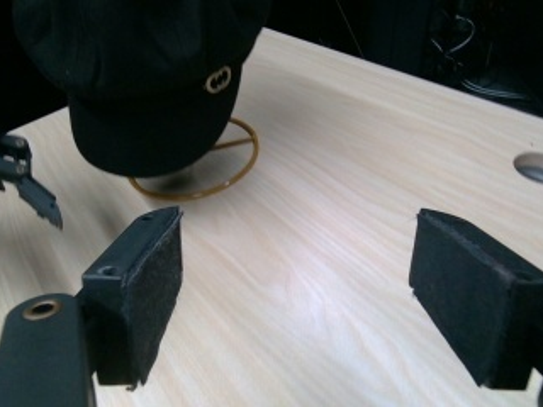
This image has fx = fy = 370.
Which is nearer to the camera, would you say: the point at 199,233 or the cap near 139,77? cap near 139,77
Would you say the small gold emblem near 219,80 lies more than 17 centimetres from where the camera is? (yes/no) Yes.
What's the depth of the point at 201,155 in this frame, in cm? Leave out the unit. 32.7
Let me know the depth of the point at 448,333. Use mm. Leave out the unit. 86
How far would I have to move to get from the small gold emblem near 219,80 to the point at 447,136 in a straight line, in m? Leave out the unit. 0.256
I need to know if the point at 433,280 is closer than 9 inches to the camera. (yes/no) Yes.
